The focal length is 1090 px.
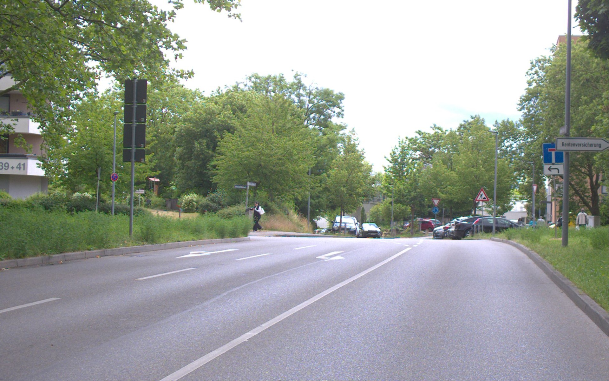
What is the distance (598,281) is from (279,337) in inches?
244

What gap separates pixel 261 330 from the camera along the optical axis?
1093cm

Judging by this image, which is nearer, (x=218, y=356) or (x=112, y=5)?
(x=218, y=356)

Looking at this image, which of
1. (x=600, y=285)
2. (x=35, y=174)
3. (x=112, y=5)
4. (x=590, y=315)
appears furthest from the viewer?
(x=35, y=174)

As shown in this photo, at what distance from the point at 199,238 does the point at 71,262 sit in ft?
29.7

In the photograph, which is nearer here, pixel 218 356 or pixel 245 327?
pixel 218 356

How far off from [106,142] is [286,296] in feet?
146

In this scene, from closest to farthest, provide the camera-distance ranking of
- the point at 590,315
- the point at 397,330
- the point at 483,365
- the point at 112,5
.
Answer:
the point at 483,365 → the point at 397,330 → the point at 590,315 → the point at 112,5

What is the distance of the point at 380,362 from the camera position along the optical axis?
9.25 metres

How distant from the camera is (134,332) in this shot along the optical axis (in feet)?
35.5

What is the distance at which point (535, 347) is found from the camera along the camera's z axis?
10109mm

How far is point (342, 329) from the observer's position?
11230 millimetres

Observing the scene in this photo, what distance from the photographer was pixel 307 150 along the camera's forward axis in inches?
2991

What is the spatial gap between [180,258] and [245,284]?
647 centimetres

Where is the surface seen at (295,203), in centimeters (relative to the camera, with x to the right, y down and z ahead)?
(-49, 120, 7782)

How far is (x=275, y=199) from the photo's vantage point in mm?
68875

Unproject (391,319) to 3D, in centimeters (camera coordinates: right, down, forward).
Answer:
(100, 148, 1221)

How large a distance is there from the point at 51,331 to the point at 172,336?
1.22 m

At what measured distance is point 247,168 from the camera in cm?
6468

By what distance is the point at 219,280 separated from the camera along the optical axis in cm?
1680

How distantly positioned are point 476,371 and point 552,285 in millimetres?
8255

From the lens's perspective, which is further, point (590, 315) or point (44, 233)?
point (44, 233)

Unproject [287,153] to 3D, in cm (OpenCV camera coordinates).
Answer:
(-93, -203, 6684)
